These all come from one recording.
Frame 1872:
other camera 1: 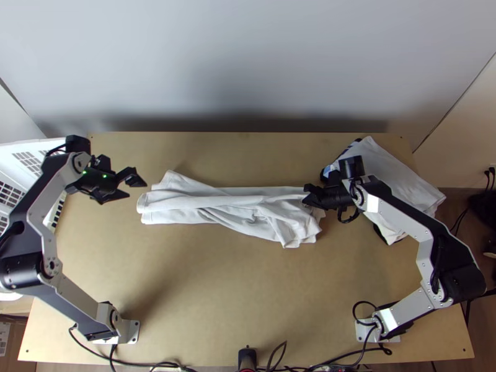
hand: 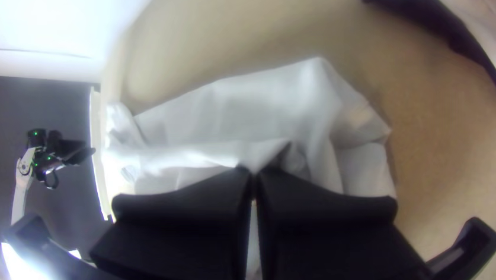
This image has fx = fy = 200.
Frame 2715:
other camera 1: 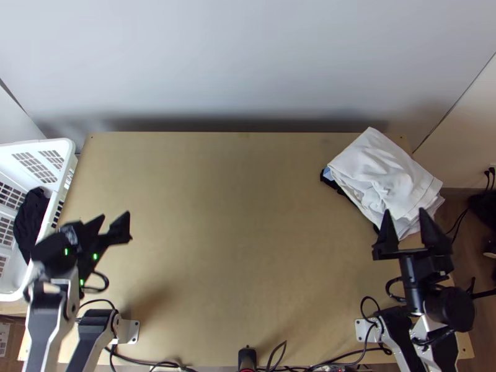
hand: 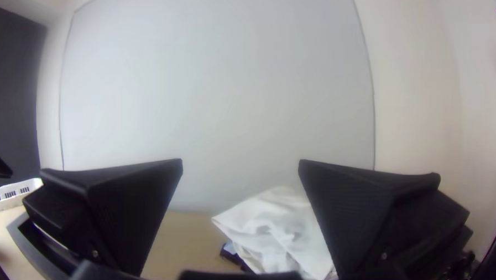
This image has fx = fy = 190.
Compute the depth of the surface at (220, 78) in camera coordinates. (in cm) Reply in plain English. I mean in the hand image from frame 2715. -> I'd say 72.2cm.
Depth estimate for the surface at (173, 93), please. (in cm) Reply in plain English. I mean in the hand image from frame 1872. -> About 25.1cm from the camera.
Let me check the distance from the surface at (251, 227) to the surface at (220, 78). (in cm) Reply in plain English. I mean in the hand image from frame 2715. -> 57.2cm
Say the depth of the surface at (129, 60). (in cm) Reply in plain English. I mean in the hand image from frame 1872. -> Depth: 38.0cm.
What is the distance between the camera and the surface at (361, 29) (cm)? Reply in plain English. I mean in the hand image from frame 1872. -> Estimated at 10.9cm.
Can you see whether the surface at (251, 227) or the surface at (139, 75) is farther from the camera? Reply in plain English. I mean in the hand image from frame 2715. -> The surface at (139, 75), I'd say.
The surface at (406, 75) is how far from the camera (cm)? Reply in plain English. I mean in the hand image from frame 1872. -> Estimated at 9.5cm.
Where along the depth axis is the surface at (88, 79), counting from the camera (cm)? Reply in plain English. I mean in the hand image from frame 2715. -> Somewhere near 77.9cm.
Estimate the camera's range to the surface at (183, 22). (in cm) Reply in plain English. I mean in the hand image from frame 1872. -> Maybe 23.5cm.
